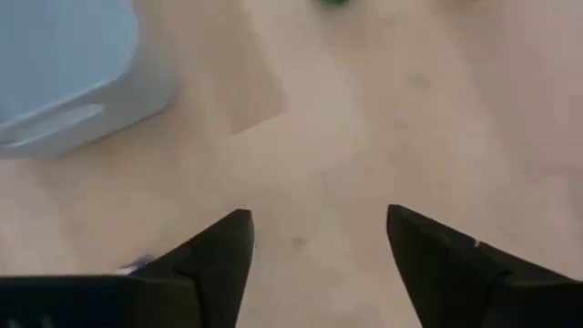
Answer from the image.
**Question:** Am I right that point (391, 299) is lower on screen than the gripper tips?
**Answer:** Yes.

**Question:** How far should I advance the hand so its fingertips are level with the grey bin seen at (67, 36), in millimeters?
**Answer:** 138 mm.

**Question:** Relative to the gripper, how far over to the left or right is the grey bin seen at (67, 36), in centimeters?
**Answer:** Left: 17.6 cm.

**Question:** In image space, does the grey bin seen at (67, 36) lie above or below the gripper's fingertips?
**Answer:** Above.

